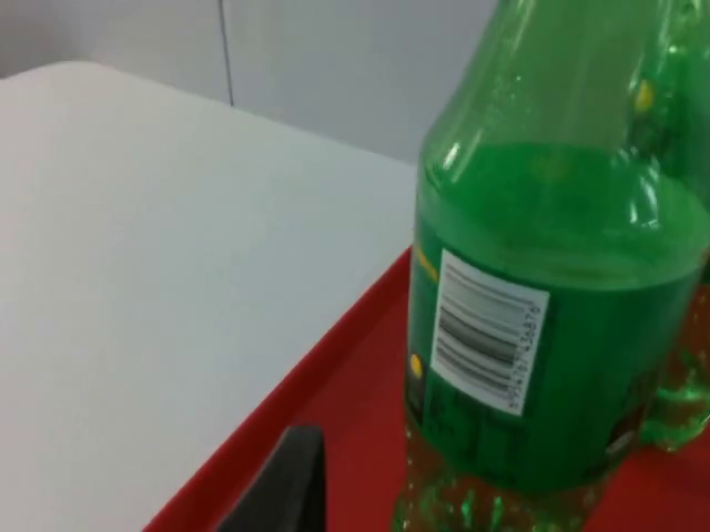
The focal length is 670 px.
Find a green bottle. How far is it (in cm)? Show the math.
Pixel: (545, 367)
Edge pixels: (411, 255), (699, 277)
Apparent size = √((699 - 411)² + (277 - 255)²) = 289 px
Real size ≈ 5.8 cm
Distance = focal length × real size / apparent size = 670 × 5.8 / 289 = 13.4 cm
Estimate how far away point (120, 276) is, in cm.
38.3
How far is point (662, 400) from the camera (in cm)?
26.4
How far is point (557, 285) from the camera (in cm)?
12.5
